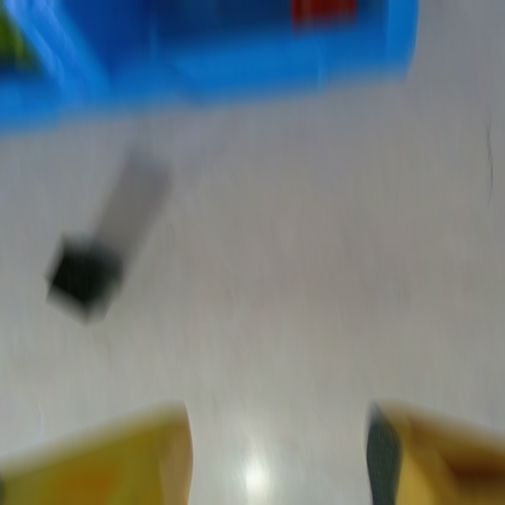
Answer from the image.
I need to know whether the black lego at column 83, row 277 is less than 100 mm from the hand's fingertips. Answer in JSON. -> {"answer": false}
